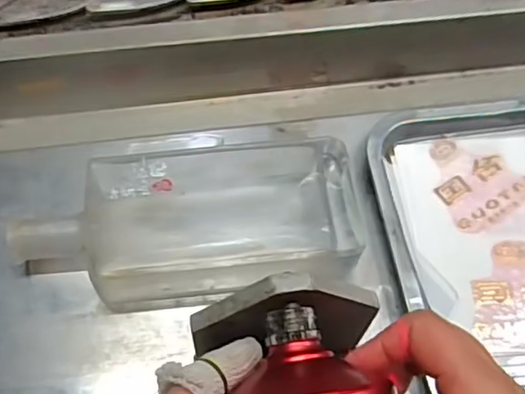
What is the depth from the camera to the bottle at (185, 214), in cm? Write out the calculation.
Opposite edges: (7, 245), (358, 209)
Physical span across the view ≈ 23.8 cm
Apparent span = √((358 − 7)² + (245 − 209)²) = 353 px
Focal length ≈ 600 px
Depth = focal length × physical span ÷ apparent span = 600 × 23.8 ÷ 353 = 40.5 cm
